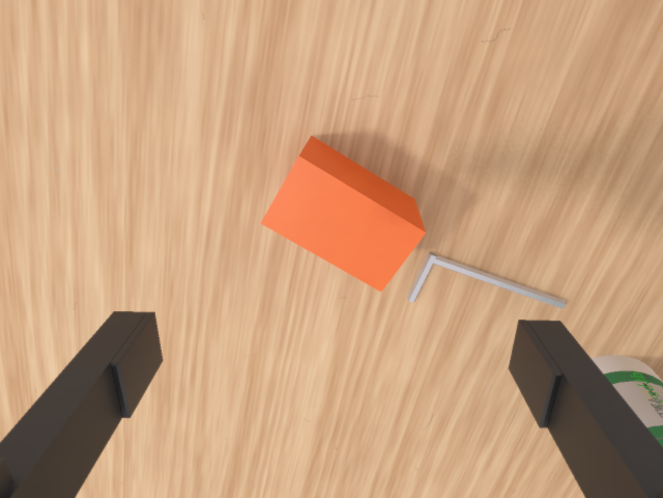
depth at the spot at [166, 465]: 34.6 centimeters
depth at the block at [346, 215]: 20.2 centimeters
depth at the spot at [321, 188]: 19.8 centimeters
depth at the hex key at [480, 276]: 25.9 centimeters
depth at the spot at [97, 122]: 24.3 centimeters
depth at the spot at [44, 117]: 24.4 centimeters
